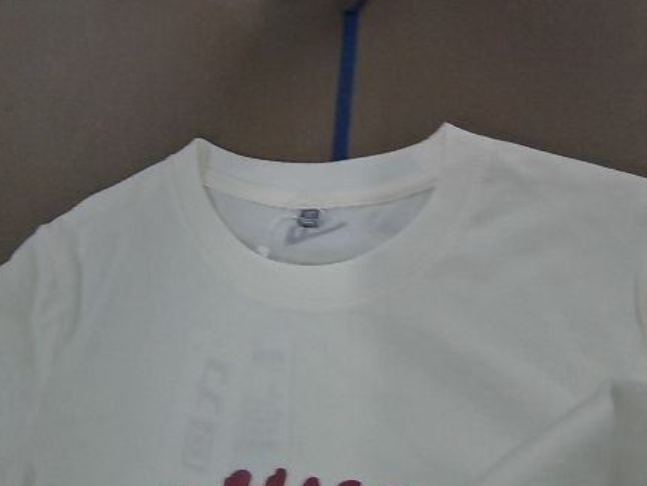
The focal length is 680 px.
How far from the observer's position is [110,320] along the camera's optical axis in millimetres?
454

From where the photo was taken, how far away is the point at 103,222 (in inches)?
18.50

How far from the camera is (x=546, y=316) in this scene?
1.144 feet

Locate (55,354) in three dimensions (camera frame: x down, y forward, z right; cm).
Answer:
(7.4, 46.8, -17.9)

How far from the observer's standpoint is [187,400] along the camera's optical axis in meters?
0.421

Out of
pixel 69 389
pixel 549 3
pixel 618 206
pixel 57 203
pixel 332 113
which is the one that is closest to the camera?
pixel 618 206

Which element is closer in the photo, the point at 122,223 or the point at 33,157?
the point at 122,223

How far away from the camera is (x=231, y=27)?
45.4 centimetres

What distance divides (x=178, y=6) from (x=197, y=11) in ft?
0.055

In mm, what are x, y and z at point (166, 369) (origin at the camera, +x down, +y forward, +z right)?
(78, 431, -97)

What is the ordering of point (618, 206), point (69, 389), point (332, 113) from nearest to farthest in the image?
point (618, 206)
point (332, 113)
point (69, 389)

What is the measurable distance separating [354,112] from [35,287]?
255 millimetres

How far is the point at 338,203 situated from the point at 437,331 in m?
0.096

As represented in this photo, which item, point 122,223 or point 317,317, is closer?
point 317,317

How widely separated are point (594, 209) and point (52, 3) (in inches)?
16.72

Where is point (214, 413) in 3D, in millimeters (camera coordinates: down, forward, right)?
(101, 412, -64)

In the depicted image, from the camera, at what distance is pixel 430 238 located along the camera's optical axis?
1.243 ft

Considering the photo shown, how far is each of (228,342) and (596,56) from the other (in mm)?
268

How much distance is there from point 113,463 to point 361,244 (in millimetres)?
207

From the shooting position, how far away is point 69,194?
1.596 ft

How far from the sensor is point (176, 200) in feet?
1.473

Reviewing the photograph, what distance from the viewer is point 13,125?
0.518 metres

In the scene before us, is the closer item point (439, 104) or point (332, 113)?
point (439, 104)
